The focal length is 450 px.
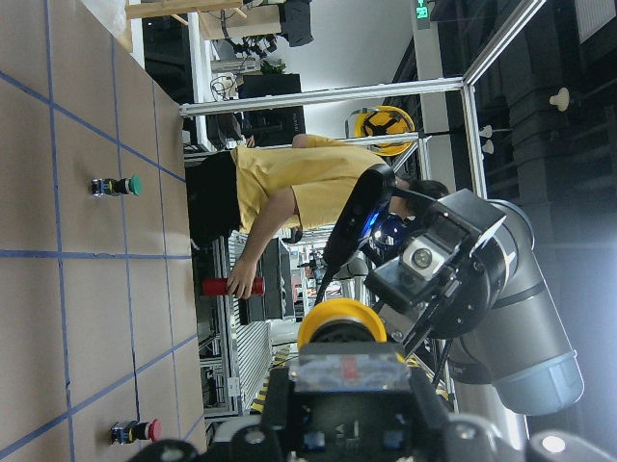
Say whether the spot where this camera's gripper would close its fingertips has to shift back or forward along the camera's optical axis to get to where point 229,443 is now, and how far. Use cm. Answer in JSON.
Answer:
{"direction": "back", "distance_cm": 5.1}

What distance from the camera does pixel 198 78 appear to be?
2.05 meters

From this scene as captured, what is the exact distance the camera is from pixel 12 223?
1.925 feet

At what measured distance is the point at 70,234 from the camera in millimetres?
728

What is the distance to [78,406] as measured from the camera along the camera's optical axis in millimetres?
699

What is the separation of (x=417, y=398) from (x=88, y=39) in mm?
950

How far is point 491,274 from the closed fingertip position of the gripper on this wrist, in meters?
0.15

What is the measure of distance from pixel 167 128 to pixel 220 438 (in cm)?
128.3

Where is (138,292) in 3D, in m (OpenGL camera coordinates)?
(-0.374, -0.129, -0.969)

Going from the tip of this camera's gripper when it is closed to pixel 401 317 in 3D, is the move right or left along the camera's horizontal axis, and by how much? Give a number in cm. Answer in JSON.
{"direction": "right", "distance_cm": 3.9}

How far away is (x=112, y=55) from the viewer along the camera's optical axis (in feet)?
3.14

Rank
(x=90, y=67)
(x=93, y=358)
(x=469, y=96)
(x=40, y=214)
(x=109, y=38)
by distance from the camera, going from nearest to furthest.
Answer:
(x=40, y=214), (x=93, y=358), (x=90, y=67), (x=109, y=38), (x=469, y=96)

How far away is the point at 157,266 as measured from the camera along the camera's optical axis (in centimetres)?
110.6

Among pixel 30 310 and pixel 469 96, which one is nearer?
pixel 30 310

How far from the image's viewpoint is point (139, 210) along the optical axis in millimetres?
1021

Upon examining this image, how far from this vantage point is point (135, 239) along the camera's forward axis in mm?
986

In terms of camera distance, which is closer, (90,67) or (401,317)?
(401,317)

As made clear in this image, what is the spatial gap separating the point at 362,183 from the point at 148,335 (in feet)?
2.71

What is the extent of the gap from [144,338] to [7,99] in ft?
1.83

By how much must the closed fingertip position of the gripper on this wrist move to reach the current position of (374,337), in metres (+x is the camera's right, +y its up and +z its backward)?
(0.013, 0.015, -0.019)

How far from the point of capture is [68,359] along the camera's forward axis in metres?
0.69

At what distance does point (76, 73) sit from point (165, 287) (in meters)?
0.55

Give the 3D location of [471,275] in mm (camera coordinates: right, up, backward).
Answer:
(99, -26, -274)

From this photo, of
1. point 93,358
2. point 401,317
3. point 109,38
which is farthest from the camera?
point 109,38

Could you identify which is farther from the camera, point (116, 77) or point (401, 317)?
point (116, 77)

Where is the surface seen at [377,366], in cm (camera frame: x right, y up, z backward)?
(2.0, -4.1, -13.8)

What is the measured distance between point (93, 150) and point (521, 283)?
2.491 ft
